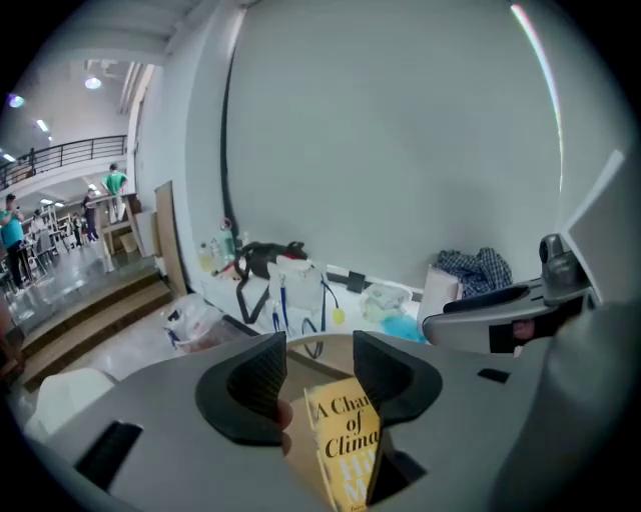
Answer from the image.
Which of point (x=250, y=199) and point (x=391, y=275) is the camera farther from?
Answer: point (x=250, y=199)
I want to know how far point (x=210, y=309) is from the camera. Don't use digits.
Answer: sixty-four centimetres
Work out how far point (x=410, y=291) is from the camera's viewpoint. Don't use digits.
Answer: fifty-four centimetres
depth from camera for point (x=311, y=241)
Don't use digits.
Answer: seventy centimetres
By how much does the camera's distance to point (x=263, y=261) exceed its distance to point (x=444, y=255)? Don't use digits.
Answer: thirty-four centimetres
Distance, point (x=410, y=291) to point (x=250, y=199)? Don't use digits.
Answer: ninety-two centimetres
